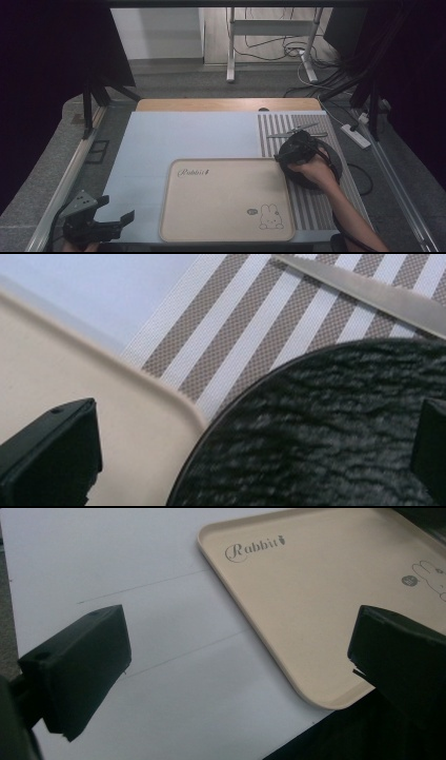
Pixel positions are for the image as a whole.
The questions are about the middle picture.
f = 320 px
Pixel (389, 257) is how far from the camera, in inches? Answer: 7.6
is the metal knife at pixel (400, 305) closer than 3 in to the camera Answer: No
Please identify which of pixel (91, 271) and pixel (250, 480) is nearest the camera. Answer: pixel (250, 480)
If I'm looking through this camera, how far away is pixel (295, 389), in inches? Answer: 5.6
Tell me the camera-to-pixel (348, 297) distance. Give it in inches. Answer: 7.2
